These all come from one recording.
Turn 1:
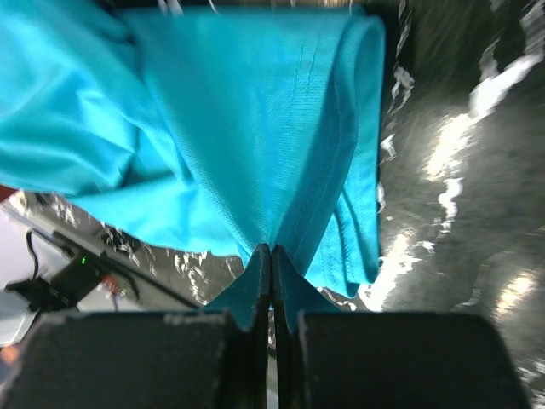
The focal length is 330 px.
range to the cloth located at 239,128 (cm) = 18.9
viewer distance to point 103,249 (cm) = 53.7
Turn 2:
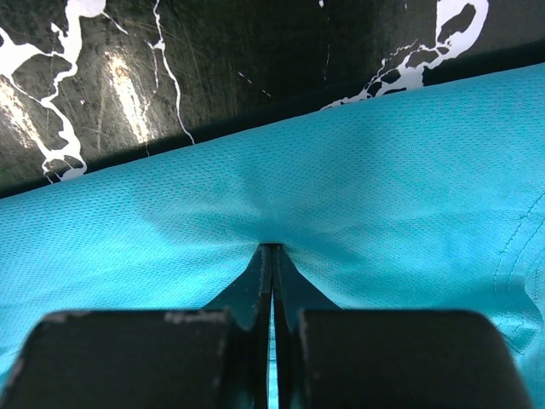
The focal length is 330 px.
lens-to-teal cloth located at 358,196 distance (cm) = 12.8
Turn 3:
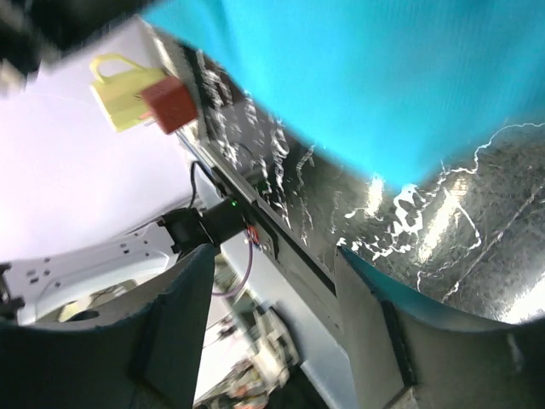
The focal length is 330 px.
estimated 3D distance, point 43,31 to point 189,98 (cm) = 35.7
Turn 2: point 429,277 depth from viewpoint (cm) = 15.6
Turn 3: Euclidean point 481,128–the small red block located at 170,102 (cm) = 40.8
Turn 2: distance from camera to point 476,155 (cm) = 11.9
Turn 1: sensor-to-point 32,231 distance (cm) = 65.2
